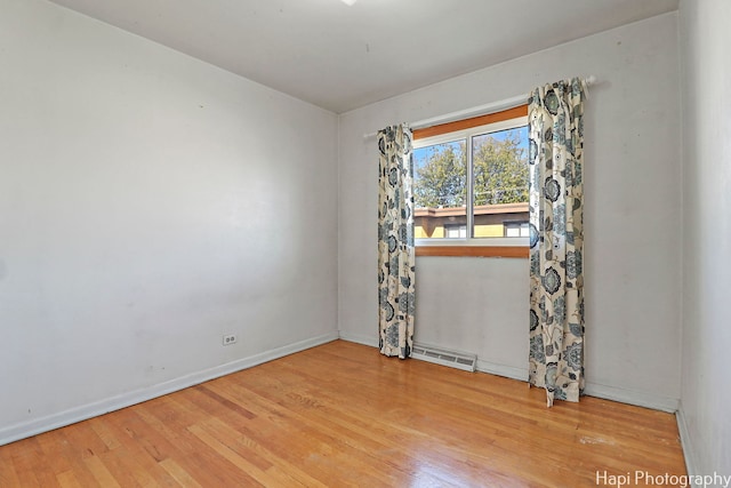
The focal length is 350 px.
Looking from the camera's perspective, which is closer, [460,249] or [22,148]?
[22,148]

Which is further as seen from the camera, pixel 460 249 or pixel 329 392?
pixel 460 249

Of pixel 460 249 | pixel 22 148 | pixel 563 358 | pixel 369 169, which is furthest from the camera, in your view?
pixel 369 169

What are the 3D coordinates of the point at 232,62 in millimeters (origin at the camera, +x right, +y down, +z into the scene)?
(-1054, -1439, 2803)

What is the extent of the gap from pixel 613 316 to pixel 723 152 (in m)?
1.52

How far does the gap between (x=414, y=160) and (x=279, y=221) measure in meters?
1.42

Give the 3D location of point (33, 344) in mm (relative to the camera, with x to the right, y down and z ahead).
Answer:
(-1905, 577, 2031)

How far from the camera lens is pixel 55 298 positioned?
2.10 metres

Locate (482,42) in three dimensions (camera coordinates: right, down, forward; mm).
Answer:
(836, -1435, 2525)

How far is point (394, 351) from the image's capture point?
3344mm

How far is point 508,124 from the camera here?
2861mm

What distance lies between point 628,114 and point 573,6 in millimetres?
771

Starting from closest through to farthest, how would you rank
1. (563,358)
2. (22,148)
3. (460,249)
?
1. (22,148)
2. (563,358)
3. (460,249)

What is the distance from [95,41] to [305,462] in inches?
111

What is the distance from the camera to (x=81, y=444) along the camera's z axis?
193cm

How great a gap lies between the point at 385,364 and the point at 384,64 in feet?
8.32

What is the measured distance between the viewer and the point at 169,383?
8.48 feet

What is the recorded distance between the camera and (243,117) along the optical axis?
309 centimetres

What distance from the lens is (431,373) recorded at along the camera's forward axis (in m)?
2.93

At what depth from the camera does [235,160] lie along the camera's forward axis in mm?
3039

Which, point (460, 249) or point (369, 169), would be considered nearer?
point (460, 249)

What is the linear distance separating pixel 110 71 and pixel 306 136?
1704mm

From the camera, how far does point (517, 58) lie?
9.02 feet
